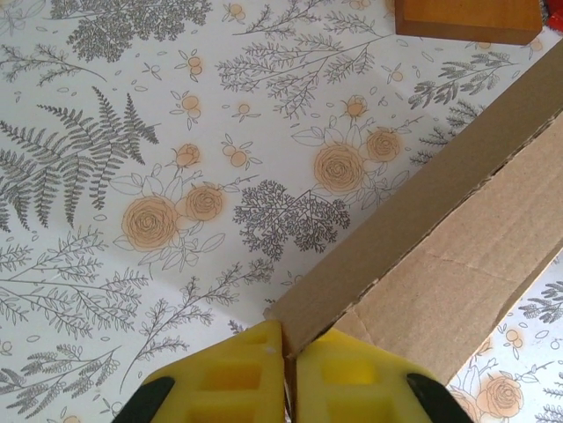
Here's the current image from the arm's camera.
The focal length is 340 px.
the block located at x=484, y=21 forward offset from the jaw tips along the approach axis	0.256 metres
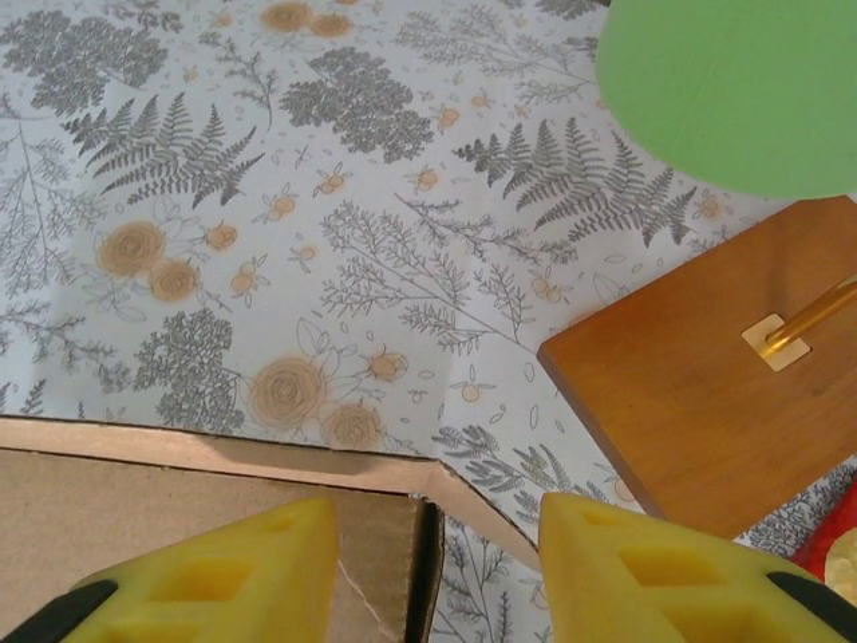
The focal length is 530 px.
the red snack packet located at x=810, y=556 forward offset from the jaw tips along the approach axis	0.087 metres
